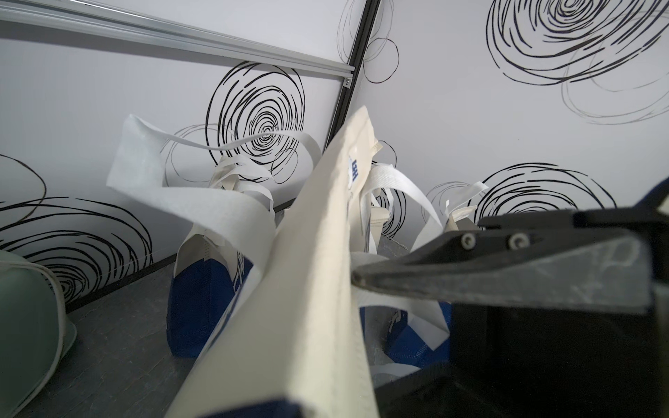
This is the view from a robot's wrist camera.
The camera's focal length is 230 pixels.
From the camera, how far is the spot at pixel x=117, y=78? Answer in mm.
About 345 mm

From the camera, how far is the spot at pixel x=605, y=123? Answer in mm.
About 515 mm

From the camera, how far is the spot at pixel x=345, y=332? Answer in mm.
About 64 mm

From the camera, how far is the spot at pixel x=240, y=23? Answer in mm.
About 436 mm

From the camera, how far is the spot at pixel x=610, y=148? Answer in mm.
About 522 mm

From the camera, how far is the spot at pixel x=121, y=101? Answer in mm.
About 362 mm

